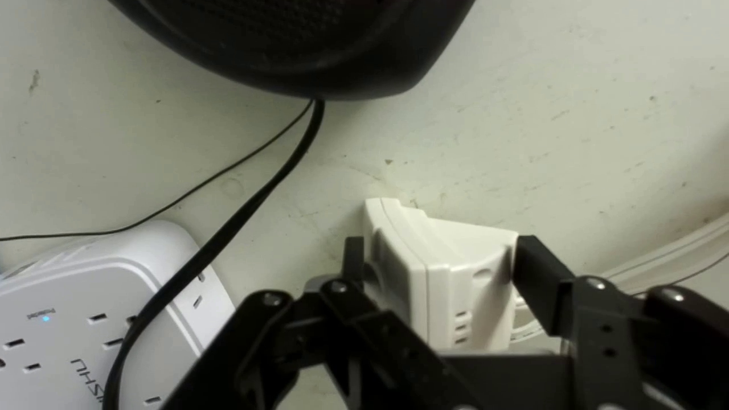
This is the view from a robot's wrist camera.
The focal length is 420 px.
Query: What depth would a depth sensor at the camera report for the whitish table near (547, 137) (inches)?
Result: approx. 7.2 in
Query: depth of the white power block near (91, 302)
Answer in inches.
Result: approx. 6.4 in
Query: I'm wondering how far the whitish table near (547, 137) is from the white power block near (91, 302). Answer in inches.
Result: approx. 7.9 in
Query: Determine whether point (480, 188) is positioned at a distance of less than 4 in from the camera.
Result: no
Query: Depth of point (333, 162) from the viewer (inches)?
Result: approx. 7.4 in
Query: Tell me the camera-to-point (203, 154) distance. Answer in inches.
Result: approx. 7.3 in
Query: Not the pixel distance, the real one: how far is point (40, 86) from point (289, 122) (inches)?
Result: approx. 4.1 in
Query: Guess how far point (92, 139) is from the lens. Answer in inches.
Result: approx. 7.2 in
